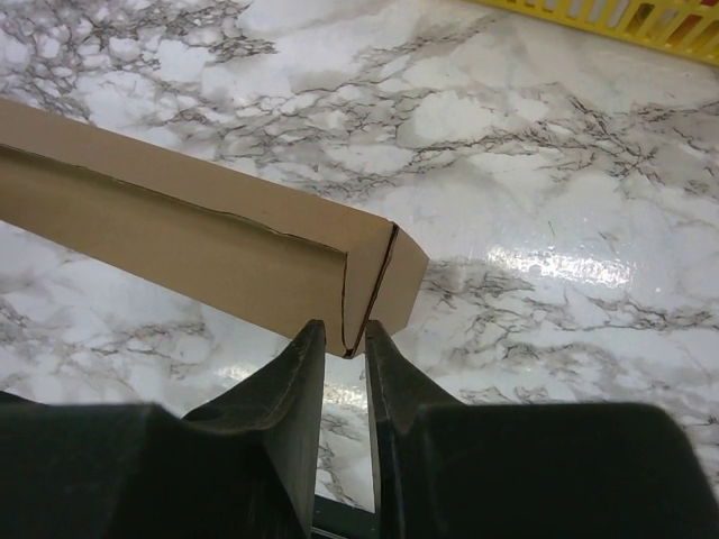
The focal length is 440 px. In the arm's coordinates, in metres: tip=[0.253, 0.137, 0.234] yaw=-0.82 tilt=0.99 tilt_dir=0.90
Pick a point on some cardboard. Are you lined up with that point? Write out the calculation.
Cardboard: pixel (281, 257)
Where the gripper would land if it went straight down: (413, 321)
Offset right in the image ≈ -0.041 m
Offset up in the image ≈ 0.032 m
Image right, in the arm's axes = (cos(yaw), sin(yaw)) = (cos(-0.82), sin(-0.82)) = (0.682, -0.731)
Image up, in the arm's axes = (-sin(yaw), cos(yaw)) = (0.731, 0.682)
Move = offset right · image right + offset up · image up = -0.041 · (0.682, -0.731) + 0.032 · (0.731, 0.682) = (-0.005, 0.052) m
Goal = tip + move = (0.253, 0.137) + (-0.005, 0.052) = (0.248, 0.189) m
Distance to move = √((-0.005)² + 0.052²) = 0.052 m
Lined up (within 0.02 m)? 0.052 ≥ 0.02, so no
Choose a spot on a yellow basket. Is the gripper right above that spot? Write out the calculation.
Yellow basket: pixel (677, 27)
Where the gripper would land if it went straight down: (413, 321)
Offset right in the image ≈ 0.189 m
Offset up in the image ≈ 0.197 m
Image right, in the arm's axes = (cos(yaw), sin(yaw)) = (cos(-0.82), sin(-0.82)) = (0.682, -0.731)
Image up, in the arm's axes = (-sin(yaw), cos(yaw)) = (0.731, 0.682)
Move = offset right · image right + offset up · image up = 0.189 · (0.682, -0.731) + 0.197 · (0.731, 0.682) = (0.273, -0.004) m
Goal = tip + move = (0.253, 0.137) + (0.273, -0.004) = (0.526, 0.133) m
Distance to move = √(0.273² + (-0.004)²) = 0.273 m
Lined up (within 0.02 m)? 0.273 ≥ 0.02, so no
